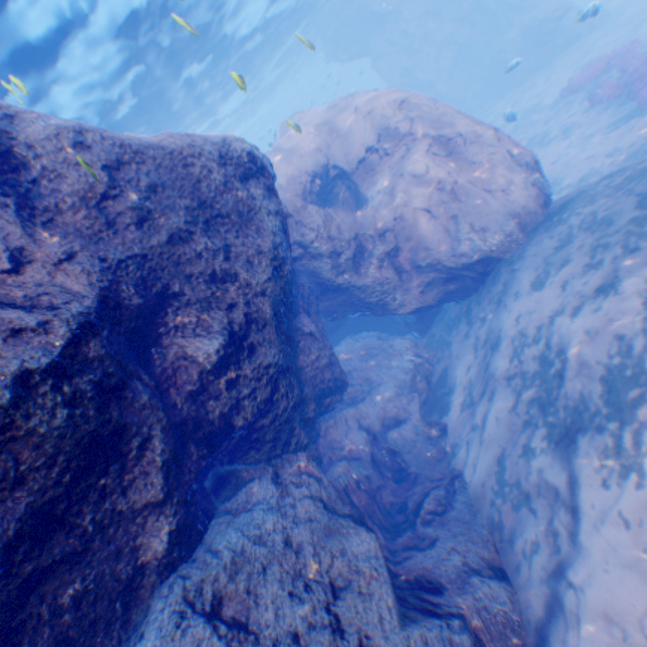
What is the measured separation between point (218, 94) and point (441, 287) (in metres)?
26.4

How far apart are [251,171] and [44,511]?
5.33 m

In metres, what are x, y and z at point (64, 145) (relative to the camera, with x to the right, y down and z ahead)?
(-2.99, -2.06, 5.18)

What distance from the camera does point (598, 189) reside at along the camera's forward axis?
9.49m

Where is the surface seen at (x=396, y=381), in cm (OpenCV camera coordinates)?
(153, 123, 1060)

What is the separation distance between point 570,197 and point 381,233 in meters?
3.85

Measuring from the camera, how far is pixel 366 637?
461 cm

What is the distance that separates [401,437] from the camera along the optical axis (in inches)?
376

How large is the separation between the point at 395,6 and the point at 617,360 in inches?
1350

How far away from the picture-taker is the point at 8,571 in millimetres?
3305

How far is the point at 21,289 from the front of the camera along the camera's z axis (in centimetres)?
411

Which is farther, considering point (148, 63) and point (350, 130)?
point (148, 63)

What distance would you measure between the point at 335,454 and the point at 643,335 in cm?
539

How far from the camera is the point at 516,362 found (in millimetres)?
7763

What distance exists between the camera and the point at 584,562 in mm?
5230

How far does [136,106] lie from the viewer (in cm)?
2087

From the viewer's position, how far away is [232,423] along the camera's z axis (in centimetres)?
579

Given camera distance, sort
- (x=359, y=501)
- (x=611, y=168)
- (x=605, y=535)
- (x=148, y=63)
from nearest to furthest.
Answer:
(x=605, y=535)
(x=359, y=501)
(x=611, y=168)
(x=148, y=63)

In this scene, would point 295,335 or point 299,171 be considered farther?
point 299,171

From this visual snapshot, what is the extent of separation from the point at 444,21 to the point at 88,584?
37.5 meters

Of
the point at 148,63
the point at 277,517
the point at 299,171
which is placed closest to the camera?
the point at 277,517

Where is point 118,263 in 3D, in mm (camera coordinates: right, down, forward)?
(-2282, -667, 5093)
